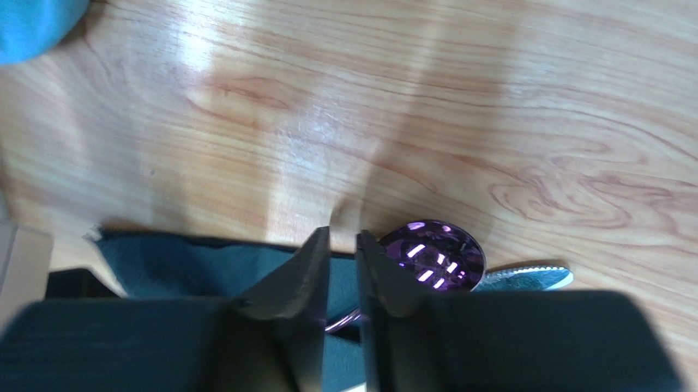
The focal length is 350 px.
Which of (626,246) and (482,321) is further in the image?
(626,246)

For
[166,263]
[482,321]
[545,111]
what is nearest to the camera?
[482,321]

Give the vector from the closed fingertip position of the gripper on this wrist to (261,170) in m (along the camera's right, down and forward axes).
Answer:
(-0.035, -0.027, 0.000)

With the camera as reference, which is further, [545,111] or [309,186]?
[309,186]

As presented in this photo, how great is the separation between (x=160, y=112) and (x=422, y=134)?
4.32 inches

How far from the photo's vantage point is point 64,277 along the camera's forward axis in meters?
0.134

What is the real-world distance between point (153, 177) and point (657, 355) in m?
0.185

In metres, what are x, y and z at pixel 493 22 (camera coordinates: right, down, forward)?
(0.043, -0.049, 0.099)

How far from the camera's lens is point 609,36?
3.68 inches

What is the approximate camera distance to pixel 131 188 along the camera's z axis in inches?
7.04

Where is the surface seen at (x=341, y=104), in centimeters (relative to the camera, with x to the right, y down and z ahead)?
(-0.1, -3.2, 12.5)

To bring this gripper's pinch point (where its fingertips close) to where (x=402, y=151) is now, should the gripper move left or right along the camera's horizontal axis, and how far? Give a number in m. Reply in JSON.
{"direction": "right", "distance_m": 0.022}

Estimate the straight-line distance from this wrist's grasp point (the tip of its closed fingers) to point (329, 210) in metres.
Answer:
0.012

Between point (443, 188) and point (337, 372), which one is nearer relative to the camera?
point (443, 188)

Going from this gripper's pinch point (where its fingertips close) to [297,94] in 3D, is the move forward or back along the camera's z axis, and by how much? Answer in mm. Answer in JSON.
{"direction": "back", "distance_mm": 22}

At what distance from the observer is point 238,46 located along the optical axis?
124 mm

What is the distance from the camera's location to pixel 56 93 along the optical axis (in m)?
0.159

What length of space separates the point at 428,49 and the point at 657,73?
0.204ft

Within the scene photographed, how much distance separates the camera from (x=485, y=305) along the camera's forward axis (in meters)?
0.033

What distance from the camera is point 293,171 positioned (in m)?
0.145

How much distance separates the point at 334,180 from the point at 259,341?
100mm

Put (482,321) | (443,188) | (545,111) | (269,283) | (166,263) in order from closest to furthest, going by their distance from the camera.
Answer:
(482,321), (269,283), (545,111), (443,188), (166,263)

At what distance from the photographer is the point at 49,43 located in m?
0.131

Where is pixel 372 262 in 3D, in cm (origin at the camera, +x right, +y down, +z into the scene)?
(0.8, 2.0, 10.2)

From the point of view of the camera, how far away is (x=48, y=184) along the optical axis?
19.6cm

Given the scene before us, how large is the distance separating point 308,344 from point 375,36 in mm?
91

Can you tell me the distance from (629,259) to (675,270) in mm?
15
